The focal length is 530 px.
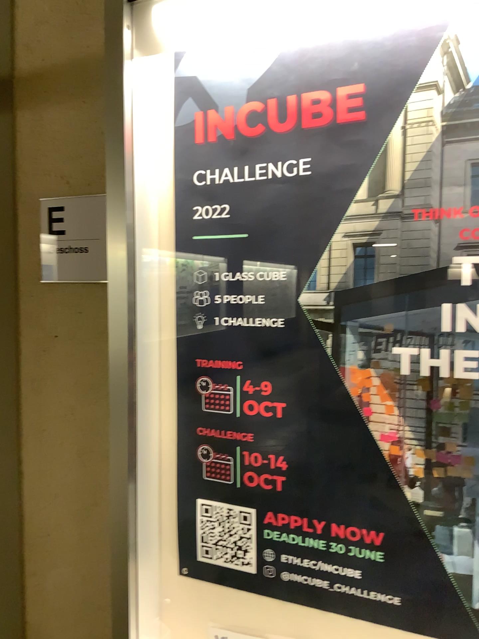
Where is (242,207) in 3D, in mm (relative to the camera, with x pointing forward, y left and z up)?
(1110, -7, 219)

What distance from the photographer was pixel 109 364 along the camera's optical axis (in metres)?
1.08

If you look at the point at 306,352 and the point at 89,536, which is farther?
the point at 89,536

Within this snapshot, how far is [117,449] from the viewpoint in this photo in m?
1.12

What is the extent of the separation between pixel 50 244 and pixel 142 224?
33 centimetres

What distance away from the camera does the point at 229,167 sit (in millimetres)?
1116

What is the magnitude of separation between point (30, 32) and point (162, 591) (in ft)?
4.63

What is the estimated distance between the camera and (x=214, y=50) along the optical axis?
3.49 feet

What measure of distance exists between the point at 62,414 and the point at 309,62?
39.9 inches

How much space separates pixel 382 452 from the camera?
1009 mm

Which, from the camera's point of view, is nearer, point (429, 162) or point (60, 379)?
point (429, 162)

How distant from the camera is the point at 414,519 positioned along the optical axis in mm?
991

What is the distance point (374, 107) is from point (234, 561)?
0.96m

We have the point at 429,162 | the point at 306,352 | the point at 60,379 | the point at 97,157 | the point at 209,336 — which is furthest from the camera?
the point at 60,379

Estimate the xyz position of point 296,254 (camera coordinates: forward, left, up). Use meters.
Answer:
(1.06, -0.12, 0.12)

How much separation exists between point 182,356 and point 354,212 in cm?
48

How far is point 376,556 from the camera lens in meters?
1.02

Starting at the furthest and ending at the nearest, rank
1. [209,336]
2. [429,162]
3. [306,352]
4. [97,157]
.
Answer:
1. [97,157]
2. [209,336]
3. [306,352]
4. [429,162]

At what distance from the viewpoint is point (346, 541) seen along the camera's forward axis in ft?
3.44

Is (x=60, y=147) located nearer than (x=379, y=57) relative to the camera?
No

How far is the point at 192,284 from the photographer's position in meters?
1.16

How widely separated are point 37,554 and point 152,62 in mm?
1267

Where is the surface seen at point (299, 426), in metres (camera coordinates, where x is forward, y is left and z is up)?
(1.08, -0.12, -0.23)
